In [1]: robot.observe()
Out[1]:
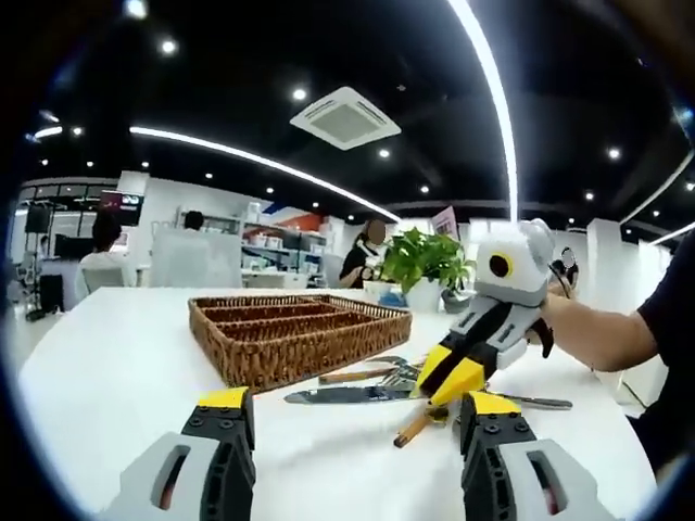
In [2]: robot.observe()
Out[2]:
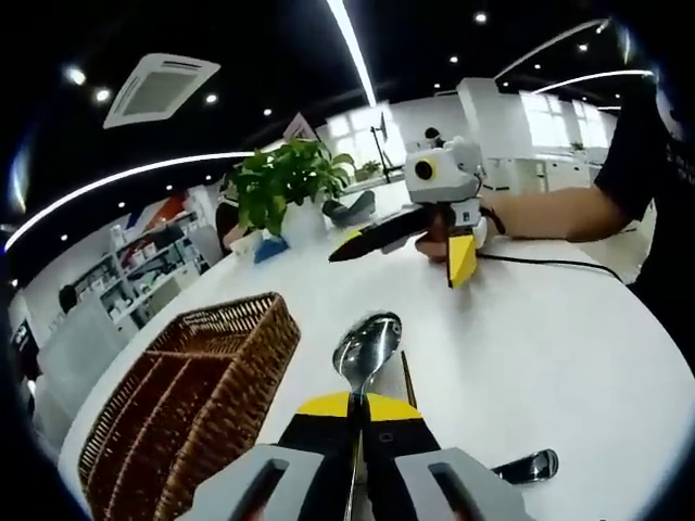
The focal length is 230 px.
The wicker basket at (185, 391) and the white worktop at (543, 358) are 31 cm apart.
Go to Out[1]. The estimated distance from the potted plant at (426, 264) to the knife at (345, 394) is 66 cm.
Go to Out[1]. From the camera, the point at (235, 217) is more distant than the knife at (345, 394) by 344 cm.
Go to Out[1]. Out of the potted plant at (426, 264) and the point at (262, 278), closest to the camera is the potted plant at (426, 264).
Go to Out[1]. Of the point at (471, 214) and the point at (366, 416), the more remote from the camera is the point at (471, 214).
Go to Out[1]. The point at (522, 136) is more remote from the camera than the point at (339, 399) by 159 cm.
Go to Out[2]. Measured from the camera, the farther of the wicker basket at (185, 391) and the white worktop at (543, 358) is the wicker basket.
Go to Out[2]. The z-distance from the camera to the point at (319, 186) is 57 cm.
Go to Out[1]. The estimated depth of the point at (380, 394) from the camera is 21 cm.
